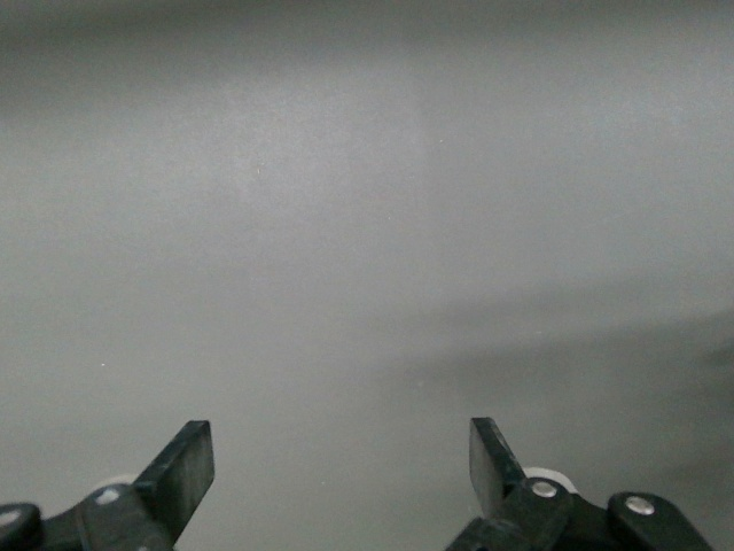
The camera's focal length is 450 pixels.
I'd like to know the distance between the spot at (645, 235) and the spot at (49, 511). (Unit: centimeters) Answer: approx. 83.1 centimeters
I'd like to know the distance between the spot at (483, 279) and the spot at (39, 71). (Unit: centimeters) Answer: approx. 56.5 centimeters
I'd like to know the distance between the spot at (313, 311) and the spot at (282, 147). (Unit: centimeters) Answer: approx. 19.5 centimeters
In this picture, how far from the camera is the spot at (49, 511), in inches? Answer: approx. 23.0 inches
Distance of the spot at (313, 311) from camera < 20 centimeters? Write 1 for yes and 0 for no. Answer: 0
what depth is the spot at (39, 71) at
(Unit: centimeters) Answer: approx. 50.5 centimeters
